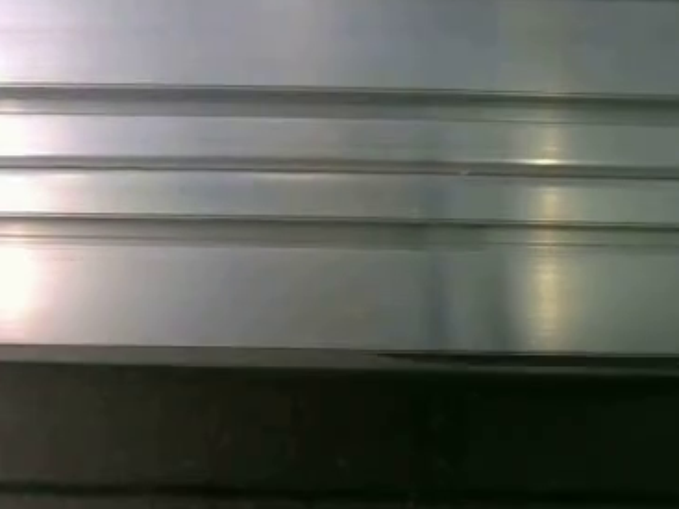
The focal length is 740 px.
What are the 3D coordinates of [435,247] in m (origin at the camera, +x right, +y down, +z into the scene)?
(0.030, -0.002, 0.232)

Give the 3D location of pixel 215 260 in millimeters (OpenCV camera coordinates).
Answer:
(-39, 2, 227)

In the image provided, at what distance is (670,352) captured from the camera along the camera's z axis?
234 millimetres

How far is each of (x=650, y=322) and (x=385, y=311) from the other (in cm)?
8.3

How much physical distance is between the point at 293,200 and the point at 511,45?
83 millimetres

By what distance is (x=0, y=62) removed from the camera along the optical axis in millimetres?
225

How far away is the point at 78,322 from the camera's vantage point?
22.2cm

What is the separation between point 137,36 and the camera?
228mm

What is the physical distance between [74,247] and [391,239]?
0.322ft

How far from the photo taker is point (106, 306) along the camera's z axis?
223mm

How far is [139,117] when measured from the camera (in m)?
0.23

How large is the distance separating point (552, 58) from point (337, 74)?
67mm

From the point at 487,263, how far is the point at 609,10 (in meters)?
0.09

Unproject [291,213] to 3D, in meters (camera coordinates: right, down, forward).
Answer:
(-0.015, -0.012, 0.231)

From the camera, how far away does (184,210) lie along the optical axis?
0.23 metres

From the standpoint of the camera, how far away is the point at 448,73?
23.6 cm

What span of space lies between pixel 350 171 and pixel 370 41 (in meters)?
0.04

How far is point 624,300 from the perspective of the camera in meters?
0.23
